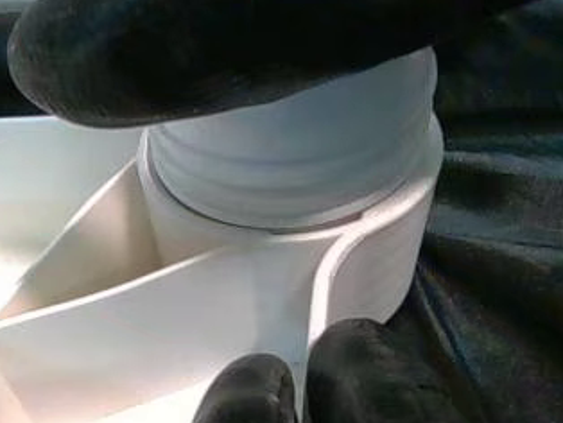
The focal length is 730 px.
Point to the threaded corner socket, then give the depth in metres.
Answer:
[285,165], 0.119 metres

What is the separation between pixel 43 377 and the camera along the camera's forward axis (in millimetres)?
129

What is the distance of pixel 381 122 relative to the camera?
4.22 inches

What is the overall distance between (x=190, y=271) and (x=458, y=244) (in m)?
0.05

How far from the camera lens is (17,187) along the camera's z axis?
0.17 m

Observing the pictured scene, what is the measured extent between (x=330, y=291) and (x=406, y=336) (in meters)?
0.02

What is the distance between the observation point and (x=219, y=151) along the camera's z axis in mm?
119

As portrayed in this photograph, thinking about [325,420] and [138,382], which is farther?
[138,382]

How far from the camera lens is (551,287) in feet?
0.45

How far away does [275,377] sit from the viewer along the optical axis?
83 millimetres

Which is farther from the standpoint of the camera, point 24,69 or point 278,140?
point 278,140

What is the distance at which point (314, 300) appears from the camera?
117mm

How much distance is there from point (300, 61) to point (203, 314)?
0.07 metres

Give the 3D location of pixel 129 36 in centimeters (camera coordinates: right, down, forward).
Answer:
(-1.5, -1.7, 7.2)

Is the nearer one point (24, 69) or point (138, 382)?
point (24, 69)

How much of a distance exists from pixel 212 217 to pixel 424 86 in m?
0.04

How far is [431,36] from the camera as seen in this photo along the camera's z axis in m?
0.08

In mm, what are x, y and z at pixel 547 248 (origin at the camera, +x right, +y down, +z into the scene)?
(51, 7, 142)
